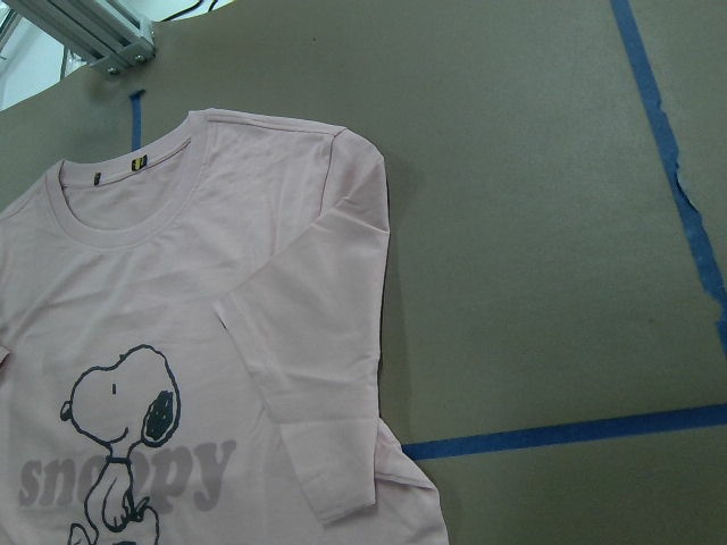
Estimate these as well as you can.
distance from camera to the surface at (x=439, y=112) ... 36.8 centimeters
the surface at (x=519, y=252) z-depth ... 32.2 centimeters
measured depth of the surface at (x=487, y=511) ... 29.1 centimeters
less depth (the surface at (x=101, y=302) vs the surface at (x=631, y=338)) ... the surface at (x=631, y=338)
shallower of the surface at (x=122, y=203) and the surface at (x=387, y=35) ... the surface at (x=387, y=35)
